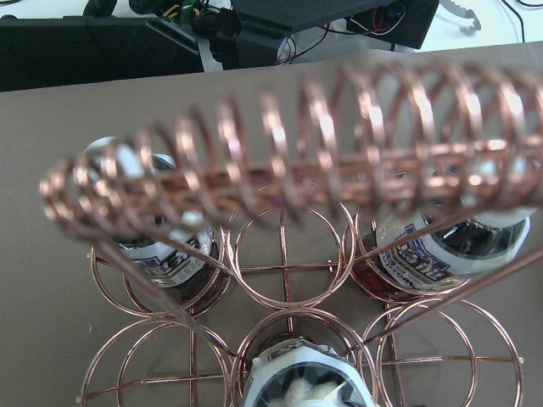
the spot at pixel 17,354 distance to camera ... 34.0 centimetres
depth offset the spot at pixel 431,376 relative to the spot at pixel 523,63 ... -10.5 centimetres
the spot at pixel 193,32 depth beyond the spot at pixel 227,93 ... 9.0 centimetres
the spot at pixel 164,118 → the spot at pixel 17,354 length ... 25.8 centimetres
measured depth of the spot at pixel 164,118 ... 41.7 centimetres
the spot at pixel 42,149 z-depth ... 40.5 centimetres
